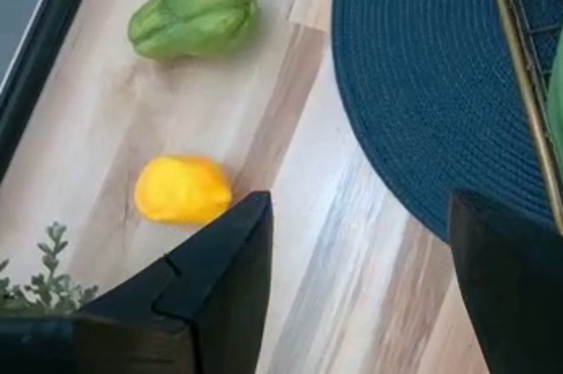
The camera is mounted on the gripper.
lateral move to align with the small yellow fruit at column 182, row 190: Left 0.09 m
the small yellow fruit at column 182, row 190 along-axis distance ahead of gripper: 0.21 m
